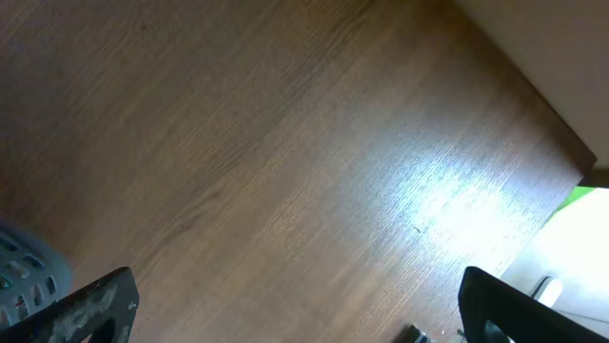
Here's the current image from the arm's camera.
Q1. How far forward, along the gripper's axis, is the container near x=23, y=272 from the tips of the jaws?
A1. 14.2 centimeters more.

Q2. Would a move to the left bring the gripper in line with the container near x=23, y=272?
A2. yes

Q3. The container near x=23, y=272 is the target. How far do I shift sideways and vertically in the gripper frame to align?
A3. Move the gripper 25.5 centimeters left and 12.9 centimeters down.

